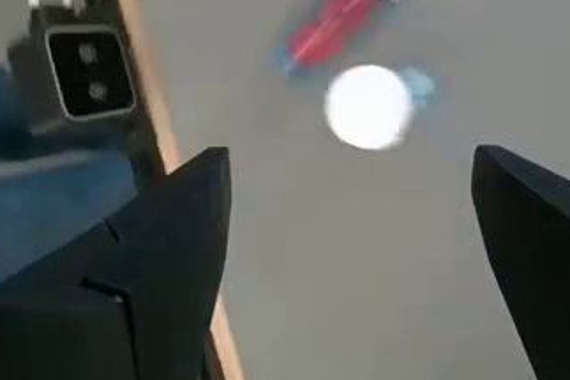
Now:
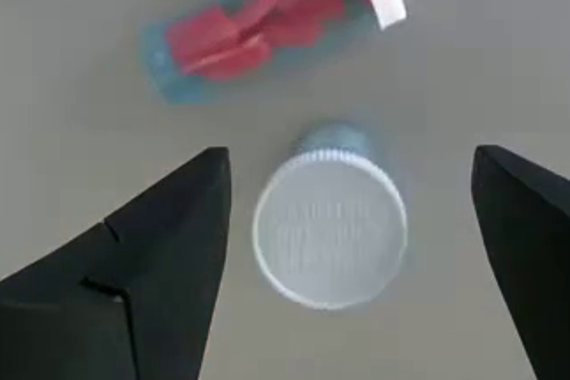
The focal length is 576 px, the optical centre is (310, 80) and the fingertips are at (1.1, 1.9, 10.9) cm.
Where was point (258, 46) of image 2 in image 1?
[333, 36]
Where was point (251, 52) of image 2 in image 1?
[331, 40]
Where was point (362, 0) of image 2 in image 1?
out of view
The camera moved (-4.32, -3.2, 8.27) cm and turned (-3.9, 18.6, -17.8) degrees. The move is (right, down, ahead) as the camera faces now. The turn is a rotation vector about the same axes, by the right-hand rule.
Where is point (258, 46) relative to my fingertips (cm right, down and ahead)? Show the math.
Same point in image 1: (333, 36)
Lens distortion: small
Without the rotation = (333, 36) rotated by (3.9, -18.6, 17.8) degrees = (164, -26)
Shift in x = 164 - 258 = -94 px
Pixels from centre = 164 - 310 = -146 px
Depth = (focal length * move right - pixels from centre * move ahead) / shift = (576 * (-4.32) - (-146) * 8.27) / (-94) = (-2488.32 - (-1207.42)) / (-94) = -1280.9 / (-94) = 13.6 cm
Right of the camera = (x - centre x) * depth / focal length = (258 - 310) * 13.6 / 576 = -1.2 cm
Down from the camera = (y - centre y) * depth / focal length = (46 - 80) * 13.6 / 576 = -0.8 cm
Offset = (right, down, depth) - fingertips = (-1.2, -0.8, 13.6) - (1.1, 1.9, 10.9) = (-2.3, -2.7, 2.7) cm
If I closed now, would that point be between the fingertips? no
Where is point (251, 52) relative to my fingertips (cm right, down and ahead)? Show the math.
Same point in image 1: (331, 40)
Lens distortion: small
Without the rotation = (331, 40) rotated by (3.9, -18.6, 17.8) degrees = (160, -23)
Shift in x = 160 - 251 = -91 px
Pixels from centre = 160 - 310 = -150 px
Depth = (focal length * move right - pixels from centre * move ahead) / shift = (576 * (-4.32) - (-150) * 8.27) / (-91) = (-2488.32 - (-1240.5)) / (-91) = -1247.82 / (-91) = 13.7 cm
Right of the camera = (x - centre x) * depth / focal length = (251 - 310) * 13.7 / 576 = -1.4 cm
Down from the camera = (y - centre y) * depth / focal length = (52 - 80) * 13.7 / 576 = -0.7 cm
Offset = (right, down, depth) - fingertips = (-1.4, -0.7, 13.7) - (1.1, 1.9, 10.9) = (-2.5, -2.6, 2.8) cm
If I closed now, would that point be between the fingertips? no
